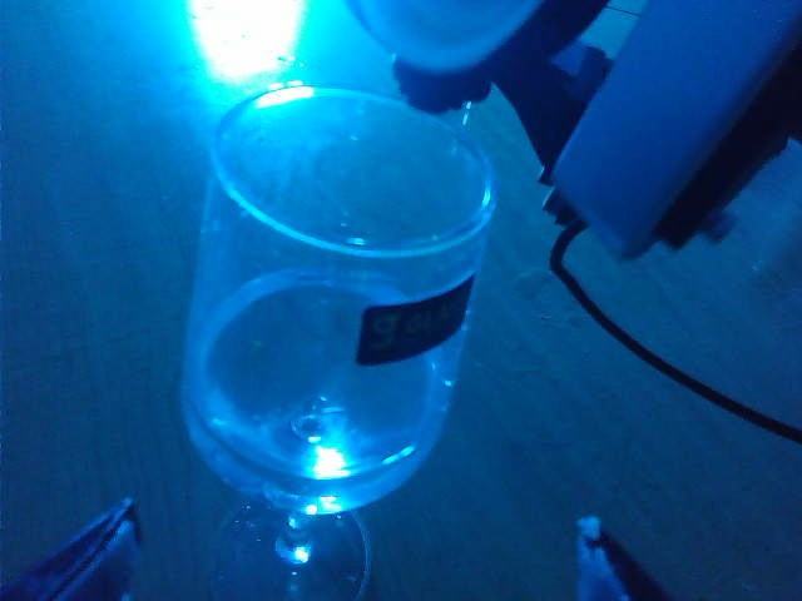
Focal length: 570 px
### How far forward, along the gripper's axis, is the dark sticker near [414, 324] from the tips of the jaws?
About 2.8 cm, forward only.

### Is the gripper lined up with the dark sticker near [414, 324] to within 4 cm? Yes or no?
Yes

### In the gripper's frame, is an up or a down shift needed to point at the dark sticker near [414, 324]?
The gripper should go up.

